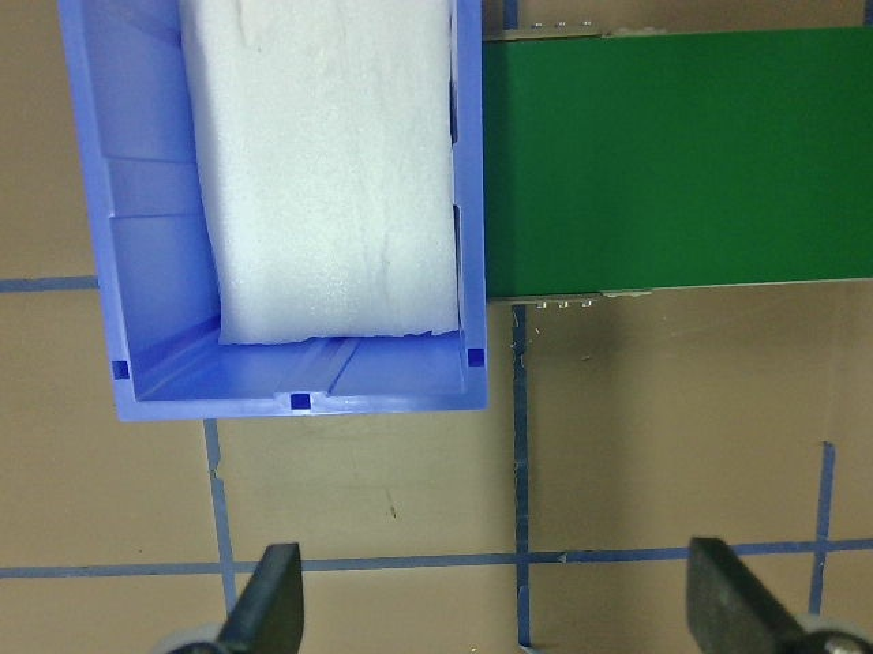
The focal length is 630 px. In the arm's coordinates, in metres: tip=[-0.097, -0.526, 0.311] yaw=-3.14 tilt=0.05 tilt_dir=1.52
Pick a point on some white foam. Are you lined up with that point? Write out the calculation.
White foam: pixel (319, 96)
Going straight down, the gripper lands at: (466, 382)
Gap right in the picture ≈ -0.090 m
Gap up in the picture ≈ 0.167 m
Picture right, in the arm's axes = (cos(yaw), sin(yaw)) = (cos(-3.14), sin(-3.14)) = (-1.000, -0.002)
Picture up, in the arm's axes = (-sin(yaw), cos(yaw)) = (0.002, -1.000)
Move = gap right × picture right + gap up × picture up = -0.090 × (-1.000, -0.002) + 0.167 × (0.002, -1.000) = (0.090, -0.167) m
Target = tip + move = (-0.097, -0.526) + (0.090, -0.167) = (-0.007, -0.693) m
Length of the move = √(0.090² + (-0.167)²) = 0.190 m
Lined up (within 0.02 m)? 0.190 ≥ 0.02, so no
